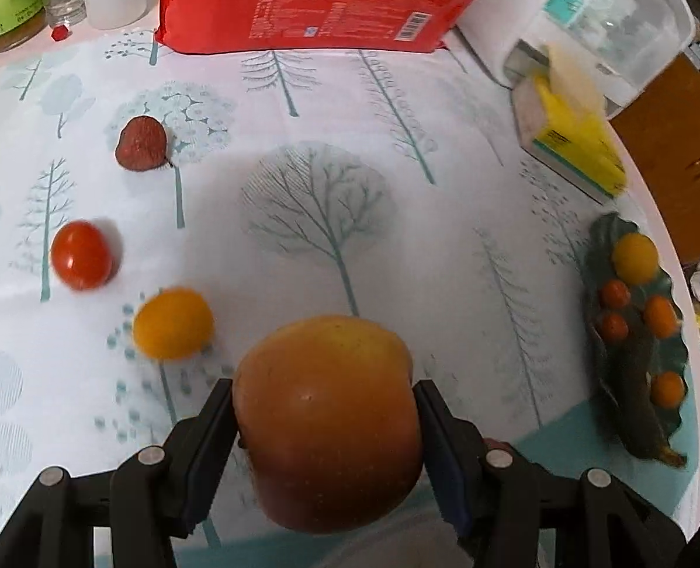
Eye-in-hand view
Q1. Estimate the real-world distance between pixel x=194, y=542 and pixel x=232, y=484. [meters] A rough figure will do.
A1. 0.04 meters.

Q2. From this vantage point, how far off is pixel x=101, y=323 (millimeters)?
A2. 145 millimeters.

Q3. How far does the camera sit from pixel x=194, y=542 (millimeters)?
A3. 124 millimeters.

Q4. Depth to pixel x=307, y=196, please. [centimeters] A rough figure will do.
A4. 21 centimeters.

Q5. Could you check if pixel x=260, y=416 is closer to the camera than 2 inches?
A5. No.

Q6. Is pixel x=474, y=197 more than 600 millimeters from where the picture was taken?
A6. No.

